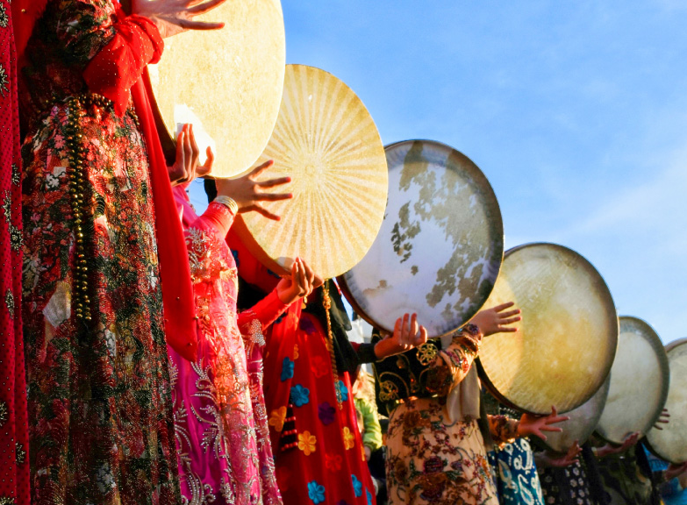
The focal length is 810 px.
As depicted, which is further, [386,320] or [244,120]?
[386,320]

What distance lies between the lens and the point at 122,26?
77.3 inches

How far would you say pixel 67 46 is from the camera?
1897 mm

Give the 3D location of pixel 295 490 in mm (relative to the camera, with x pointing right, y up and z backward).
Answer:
(-202, -994, -3401)

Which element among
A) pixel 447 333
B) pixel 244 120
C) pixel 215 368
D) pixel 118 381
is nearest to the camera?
pixel 118 381

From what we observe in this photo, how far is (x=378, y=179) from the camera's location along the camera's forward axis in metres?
3.88

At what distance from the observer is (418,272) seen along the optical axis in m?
4.08

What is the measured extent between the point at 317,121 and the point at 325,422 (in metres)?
1.34

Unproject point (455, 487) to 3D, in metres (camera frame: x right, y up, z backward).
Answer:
(0.54, -1.13, -3.94)

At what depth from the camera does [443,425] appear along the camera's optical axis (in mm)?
4123

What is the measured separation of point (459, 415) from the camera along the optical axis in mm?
4199

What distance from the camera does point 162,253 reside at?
2096 millimetres

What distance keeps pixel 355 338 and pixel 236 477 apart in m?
6.05

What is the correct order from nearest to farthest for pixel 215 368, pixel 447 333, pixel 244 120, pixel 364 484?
pixel 215 368 → pixel 244 120 → pixel 364 484 → pixel 447 333

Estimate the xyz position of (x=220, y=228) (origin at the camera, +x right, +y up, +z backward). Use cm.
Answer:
(-43, 8, -284)

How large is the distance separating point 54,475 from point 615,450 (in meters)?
5.79

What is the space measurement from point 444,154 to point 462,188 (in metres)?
0.21

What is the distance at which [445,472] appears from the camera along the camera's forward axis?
397 centimetres

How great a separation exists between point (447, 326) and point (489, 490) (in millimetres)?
824

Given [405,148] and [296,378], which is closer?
[296,378]

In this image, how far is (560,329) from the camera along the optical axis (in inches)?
205

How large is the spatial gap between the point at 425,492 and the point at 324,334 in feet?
3.08

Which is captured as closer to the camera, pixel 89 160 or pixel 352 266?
pixel 89 160
